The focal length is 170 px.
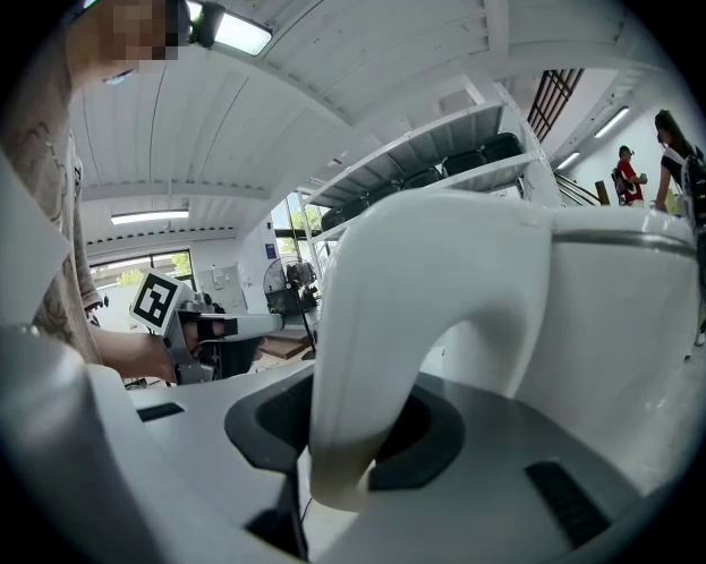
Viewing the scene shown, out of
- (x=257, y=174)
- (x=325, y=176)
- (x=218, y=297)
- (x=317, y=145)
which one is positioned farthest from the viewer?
(x=325, y=176)

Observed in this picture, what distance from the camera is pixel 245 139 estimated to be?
1.55 m

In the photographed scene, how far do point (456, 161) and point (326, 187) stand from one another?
1116 mm

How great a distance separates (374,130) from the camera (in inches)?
67.17

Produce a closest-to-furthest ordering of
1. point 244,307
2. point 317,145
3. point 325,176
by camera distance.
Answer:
1. point 317,145
2. point 244,307
3. point 325,176

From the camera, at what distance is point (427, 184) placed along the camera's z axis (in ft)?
3.64

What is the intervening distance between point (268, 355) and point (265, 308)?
191.8 centimetres

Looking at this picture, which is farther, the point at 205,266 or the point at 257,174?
the point at 205,266

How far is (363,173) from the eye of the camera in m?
1.42

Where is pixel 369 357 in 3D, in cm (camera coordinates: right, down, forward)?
(0.6, 2.6, 5.5)

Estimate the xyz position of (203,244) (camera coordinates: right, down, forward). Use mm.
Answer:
(-3702, -924, 3354)

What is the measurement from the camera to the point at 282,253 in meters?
5.44

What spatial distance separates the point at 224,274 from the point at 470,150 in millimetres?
4718

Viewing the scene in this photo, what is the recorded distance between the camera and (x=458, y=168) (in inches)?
36.50

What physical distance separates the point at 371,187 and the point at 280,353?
2.61m

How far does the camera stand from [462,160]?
2.948ft

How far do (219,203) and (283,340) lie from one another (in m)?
2.98

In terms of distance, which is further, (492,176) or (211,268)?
(211,268)

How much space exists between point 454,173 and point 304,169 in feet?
7.54

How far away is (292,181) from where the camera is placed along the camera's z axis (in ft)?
8.47

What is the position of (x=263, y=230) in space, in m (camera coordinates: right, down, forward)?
(-2.781, -1.596, 4.805)

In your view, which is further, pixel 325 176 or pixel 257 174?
pixel 325 176

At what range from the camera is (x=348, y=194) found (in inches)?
69.76
